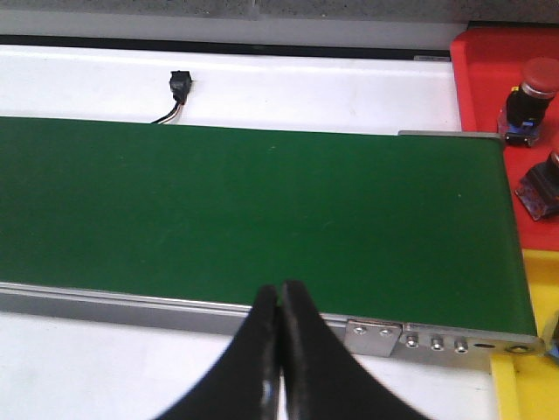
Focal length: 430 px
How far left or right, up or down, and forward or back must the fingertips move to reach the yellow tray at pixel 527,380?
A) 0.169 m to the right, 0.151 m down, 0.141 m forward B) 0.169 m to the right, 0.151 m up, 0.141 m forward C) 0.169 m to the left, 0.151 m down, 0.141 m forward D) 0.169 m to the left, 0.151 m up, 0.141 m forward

A

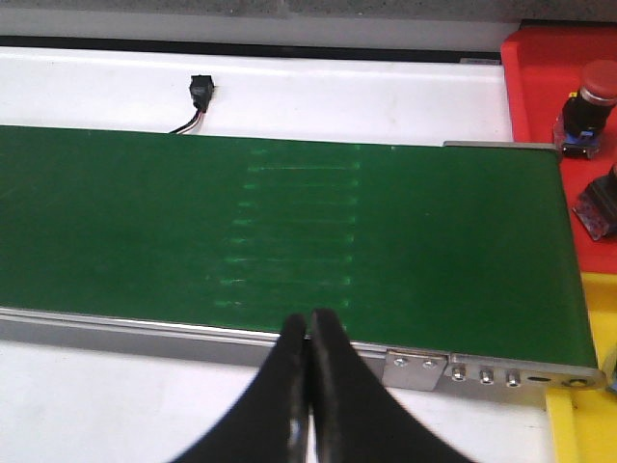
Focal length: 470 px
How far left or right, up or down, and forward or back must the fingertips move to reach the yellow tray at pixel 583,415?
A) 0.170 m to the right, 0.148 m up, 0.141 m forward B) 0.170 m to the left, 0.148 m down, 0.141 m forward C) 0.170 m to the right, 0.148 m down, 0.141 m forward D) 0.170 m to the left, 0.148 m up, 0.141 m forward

C

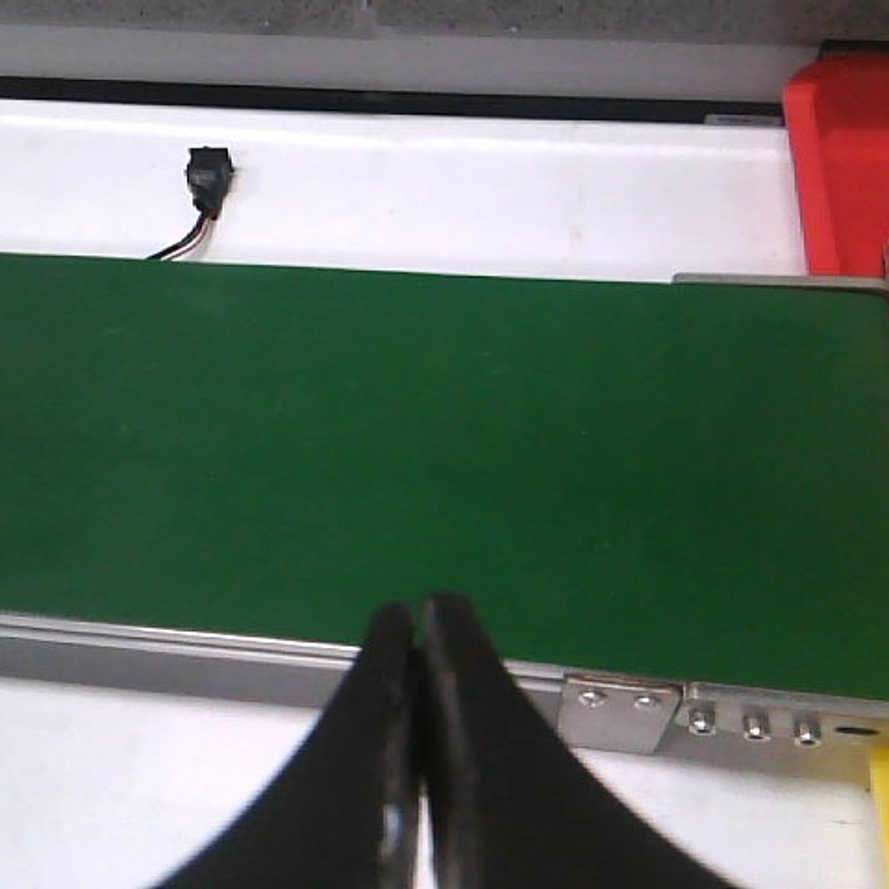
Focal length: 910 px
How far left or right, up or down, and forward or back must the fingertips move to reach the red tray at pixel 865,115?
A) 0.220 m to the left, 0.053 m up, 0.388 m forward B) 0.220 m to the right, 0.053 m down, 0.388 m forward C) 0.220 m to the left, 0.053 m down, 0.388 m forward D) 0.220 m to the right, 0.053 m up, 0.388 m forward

D

